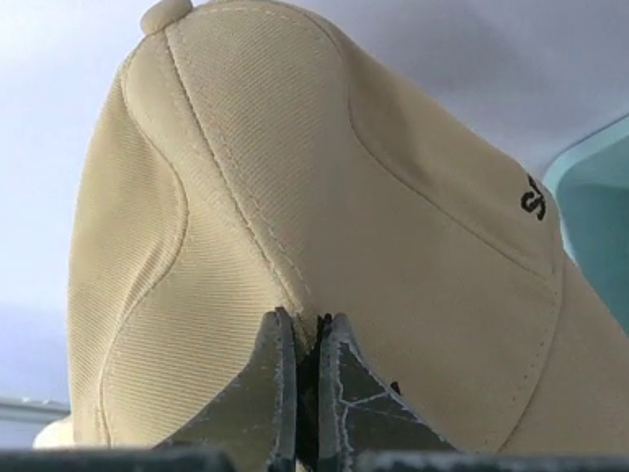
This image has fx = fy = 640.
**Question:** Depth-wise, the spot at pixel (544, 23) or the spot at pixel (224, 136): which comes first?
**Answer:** spot at pixel (224, 136)

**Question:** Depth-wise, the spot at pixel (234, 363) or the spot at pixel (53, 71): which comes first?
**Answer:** spot at pixel (234, 363)

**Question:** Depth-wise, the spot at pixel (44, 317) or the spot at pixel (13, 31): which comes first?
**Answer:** spot at pixel (13, 31)

